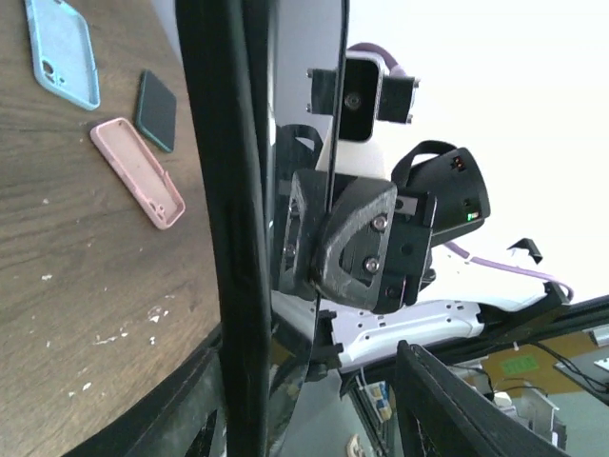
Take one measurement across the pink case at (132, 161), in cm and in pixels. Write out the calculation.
Physical size ≈ 15.5 cm
Edge pixels: (104, 123), (176, 219)
Apparent size = √((176 − 104)² + (219 − 123)²) = 120 px
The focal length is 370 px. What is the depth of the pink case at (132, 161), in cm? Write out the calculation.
Distance = focal length × physical size ÷ apparent size = 370 × 15.5 ÷ 120 = 47.8 cm
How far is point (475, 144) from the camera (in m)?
0.696
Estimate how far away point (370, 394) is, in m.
1.034
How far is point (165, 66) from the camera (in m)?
0.683
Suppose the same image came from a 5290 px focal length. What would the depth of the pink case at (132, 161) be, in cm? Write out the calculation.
Distance = focal length × physical size ÷ apparent size = 5290 × 15.5 ÷ 120 = 683.3 cm
